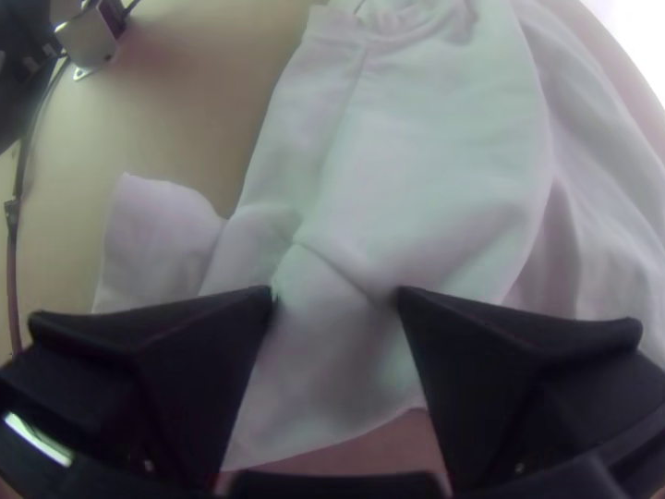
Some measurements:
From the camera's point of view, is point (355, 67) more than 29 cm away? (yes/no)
no
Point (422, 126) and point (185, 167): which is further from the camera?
point (185, 167)
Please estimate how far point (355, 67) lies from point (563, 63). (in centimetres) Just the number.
18.3
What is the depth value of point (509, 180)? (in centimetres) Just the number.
11.1
